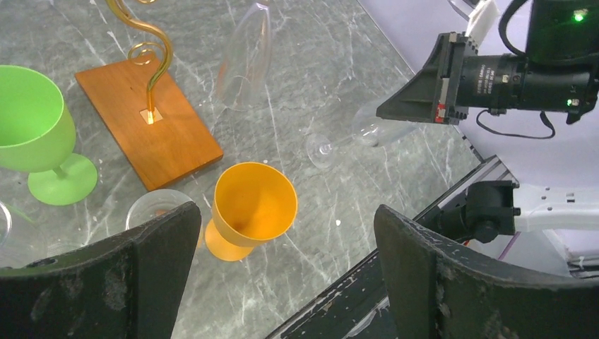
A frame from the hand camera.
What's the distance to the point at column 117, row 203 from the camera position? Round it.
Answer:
16 inches
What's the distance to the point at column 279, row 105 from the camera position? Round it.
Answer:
22 inches
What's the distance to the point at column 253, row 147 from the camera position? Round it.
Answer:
20 inches
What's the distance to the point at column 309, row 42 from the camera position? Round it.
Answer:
26 inches
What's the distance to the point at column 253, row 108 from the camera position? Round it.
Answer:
22 inches
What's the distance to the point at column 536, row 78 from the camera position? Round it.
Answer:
11 inches
